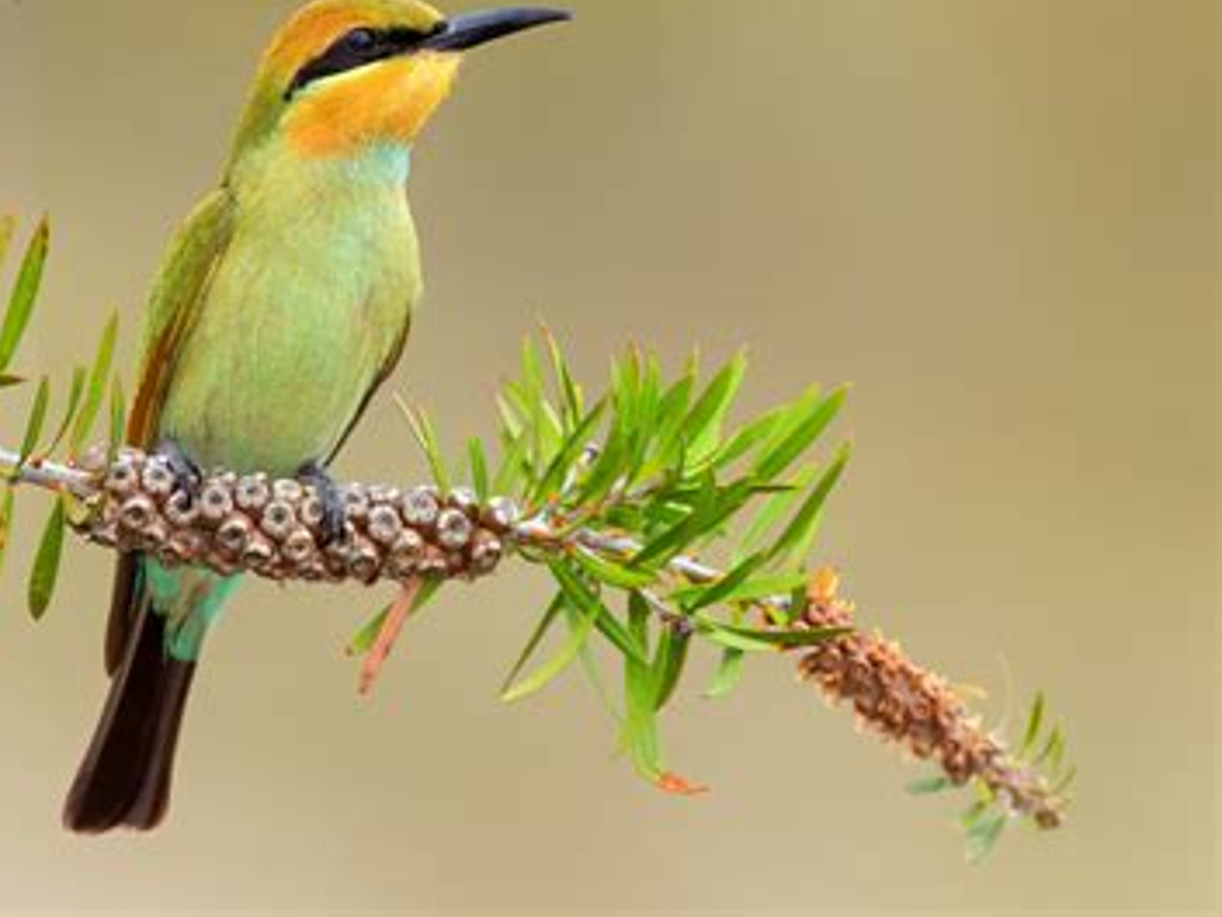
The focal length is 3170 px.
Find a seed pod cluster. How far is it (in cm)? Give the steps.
Position in the image: (296, 526)
Edges: (95, 508), (505, 543)
Apparent size = sqrt((505 - 95)^2 + (543 - 508)^2) = 411 px
Actual size ≈ 8.5 cm
Depth = focal length * actual size / apparent size = 3170 * 8.5 / 411 = 65.6 cm
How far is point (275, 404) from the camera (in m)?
0.950
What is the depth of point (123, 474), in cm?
64.1
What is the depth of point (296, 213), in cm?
97.1
